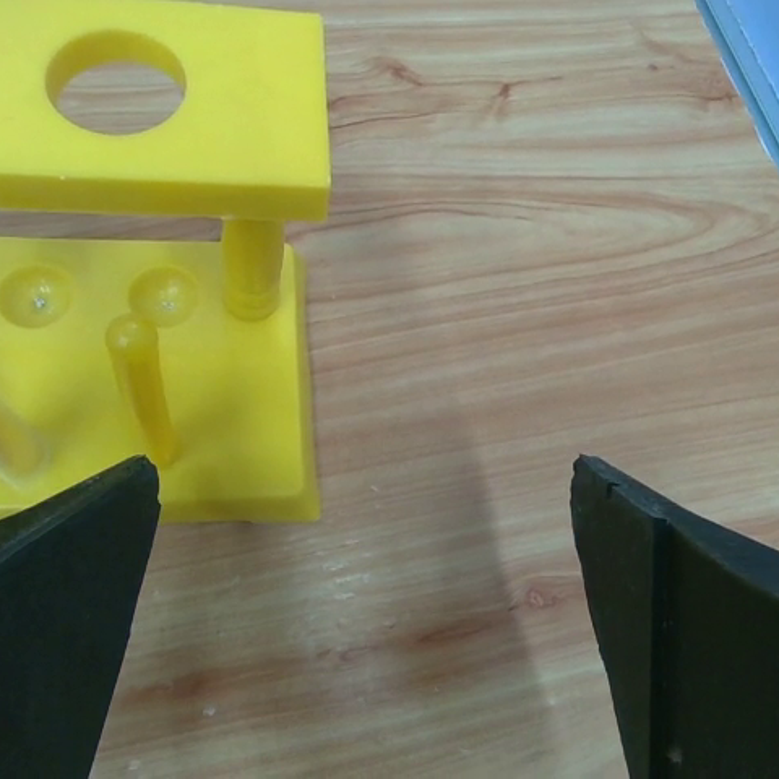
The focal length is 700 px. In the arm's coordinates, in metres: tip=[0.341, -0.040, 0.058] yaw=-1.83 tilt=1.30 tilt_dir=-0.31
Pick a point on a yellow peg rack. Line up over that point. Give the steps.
Yellow peg rack: at (60, 356)
Spot straight below the gripper: (340, 521)
Gap right in the picture ≈ -0.073 m
Gap up in the picture ≈ 0.034 m
Picture right, in the arm's axes = (cos(yaw), sin(yaw)) = (cos(-1.83), sin(-1.83)) = (-0.256, -0.967)
Picture up, in the arm's axes = (-sin(yaw), cos(yaw)) = (0.967, -0.256)
Move = gap right · picture right + gap up · picture up = -0.073 · (-0.256, -0.967) + 0.034 · (0.967, -0.256) = (0.052, 0.062) m
New position = tip + move = (0.341, -0.040) + (0.052, 0.062) = (0.393, 0.022) m
Length of the move = √(0.052² + 0.062²) = 0.081 m
Lined up before the move (within 0.02 m)? 0.081 ≥ 0.02, so no
